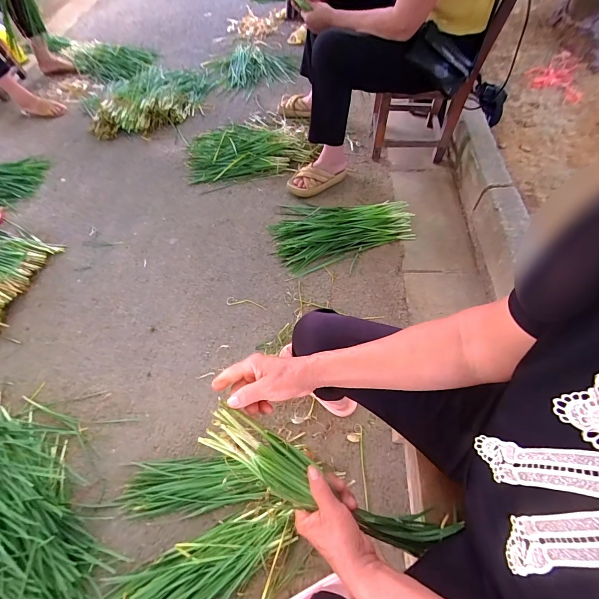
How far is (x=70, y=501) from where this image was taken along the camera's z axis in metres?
0.735

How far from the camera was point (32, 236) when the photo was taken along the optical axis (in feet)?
3.894

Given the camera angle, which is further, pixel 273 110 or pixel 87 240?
pixel 273 110

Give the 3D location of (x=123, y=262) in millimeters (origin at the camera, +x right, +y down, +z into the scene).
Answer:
(-592, -123, 1087)

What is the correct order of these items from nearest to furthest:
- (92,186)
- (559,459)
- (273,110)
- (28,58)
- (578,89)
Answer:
1. (559,459)
2. (92,186)
3. (273,110)
4. (578,89)
5. (28,58)

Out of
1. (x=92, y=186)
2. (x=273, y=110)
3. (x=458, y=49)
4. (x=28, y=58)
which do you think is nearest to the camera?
(x=458, y=49)

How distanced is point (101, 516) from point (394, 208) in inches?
47.06

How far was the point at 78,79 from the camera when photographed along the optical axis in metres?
1.750

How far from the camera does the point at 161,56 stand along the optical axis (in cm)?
209.6

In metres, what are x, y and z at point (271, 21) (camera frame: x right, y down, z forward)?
(-0.197, -1.938, 2.246)

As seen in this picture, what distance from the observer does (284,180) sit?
4.242ft

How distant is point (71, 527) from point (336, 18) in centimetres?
157.2

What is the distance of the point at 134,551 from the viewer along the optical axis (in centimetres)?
68.8

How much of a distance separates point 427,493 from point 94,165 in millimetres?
1640

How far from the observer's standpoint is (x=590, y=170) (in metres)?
1.317

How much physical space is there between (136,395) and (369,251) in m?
0.828

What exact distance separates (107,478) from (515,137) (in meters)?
1.996

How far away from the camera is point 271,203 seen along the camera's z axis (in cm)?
121.9

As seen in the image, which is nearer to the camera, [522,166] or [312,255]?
[312,255]

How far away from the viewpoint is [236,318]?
3.164ft

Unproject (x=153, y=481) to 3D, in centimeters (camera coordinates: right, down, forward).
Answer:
(-33.4, 41.7, 73.9)

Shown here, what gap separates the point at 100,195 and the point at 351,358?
1.308 meters

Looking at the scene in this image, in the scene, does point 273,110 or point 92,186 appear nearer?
point 92,186
